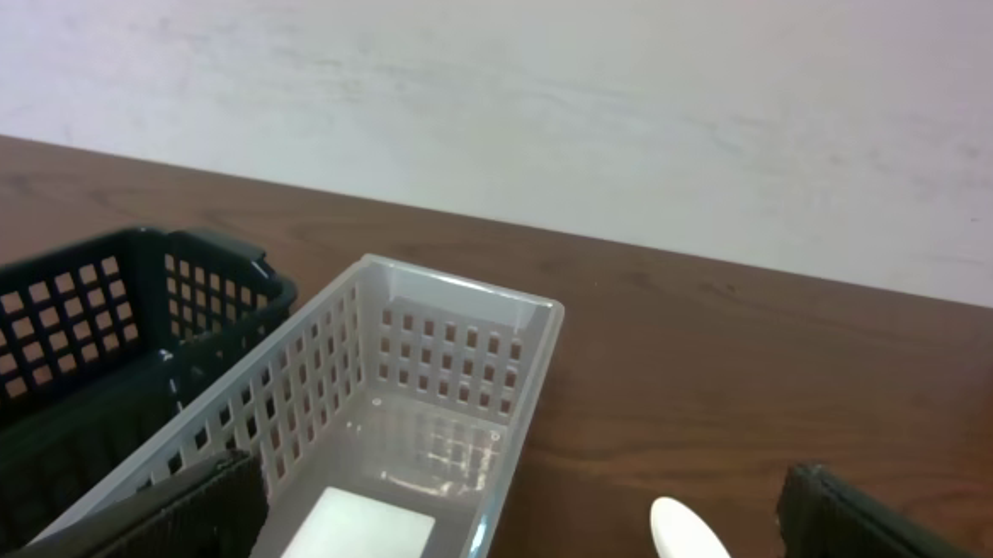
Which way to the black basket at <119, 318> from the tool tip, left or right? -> Left
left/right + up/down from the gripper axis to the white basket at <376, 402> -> 90 mm to the left, 132 mm down
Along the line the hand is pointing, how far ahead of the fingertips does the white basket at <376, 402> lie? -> 216 mm
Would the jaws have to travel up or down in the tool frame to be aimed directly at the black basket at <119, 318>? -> Down
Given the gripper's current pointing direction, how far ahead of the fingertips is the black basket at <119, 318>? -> 224 mm
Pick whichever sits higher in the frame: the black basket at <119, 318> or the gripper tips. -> The black basket at <119, 318>
